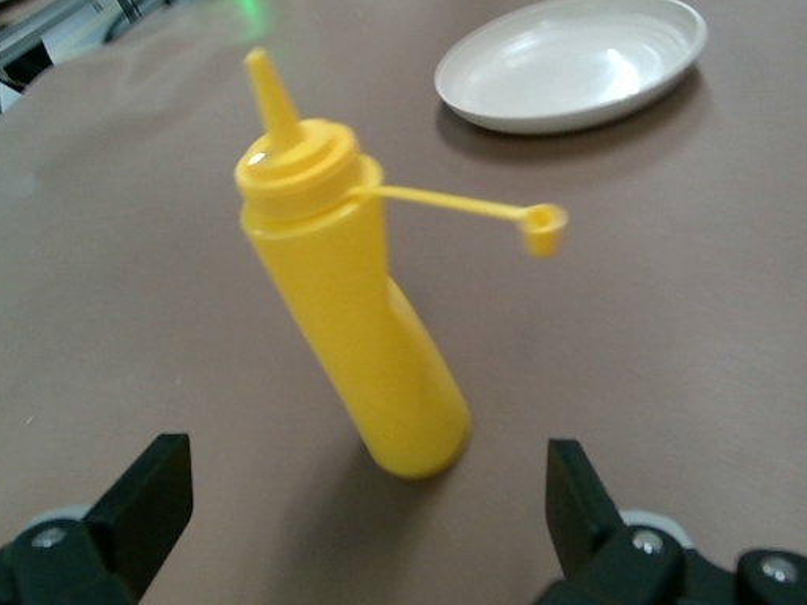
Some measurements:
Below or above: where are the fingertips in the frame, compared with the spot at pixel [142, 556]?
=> above
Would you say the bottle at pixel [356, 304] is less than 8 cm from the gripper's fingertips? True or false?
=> true
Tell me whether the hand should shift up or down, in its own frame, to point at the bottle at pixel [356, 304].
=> up
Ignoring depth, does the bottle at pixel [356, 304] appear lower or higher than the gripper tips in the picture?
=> higher
